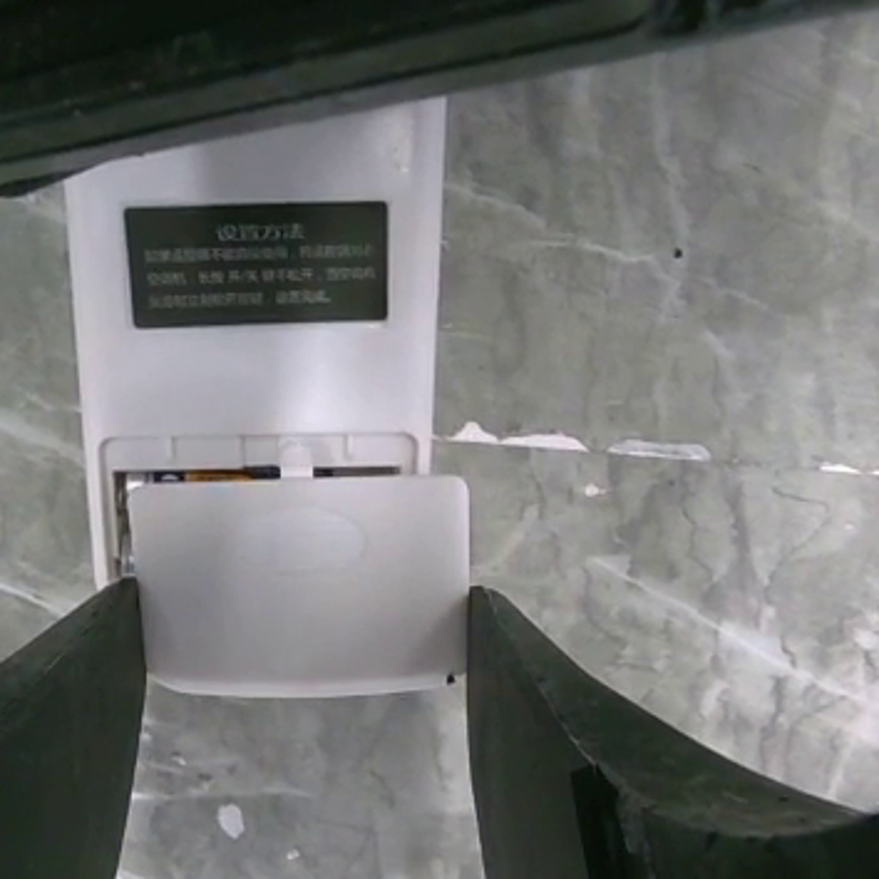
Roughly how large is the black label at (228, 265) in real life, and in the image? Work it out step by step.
Physical span: about 3.6 cm
Edges: (129, 269), (385, 259)
Span in pixels = sqrt((385 - 129)^2 + (269 - 259)^2) = 256 px
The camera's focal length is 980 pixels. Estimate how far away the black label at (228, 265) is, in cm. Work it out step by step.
Distance = focal length * physical span / span in pixels = 980 * 3.6 / 256 = 13.8 cm
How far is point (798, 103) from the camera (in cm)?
15.3
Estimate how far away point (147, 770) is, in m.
0.192
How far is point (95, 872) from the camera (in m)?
0.118
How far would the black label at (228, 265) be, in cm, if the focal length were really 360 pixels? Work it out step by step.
Distance = focal length * physical span / span in pixels = 360 * 3.6 / 256 = 5.1 cm
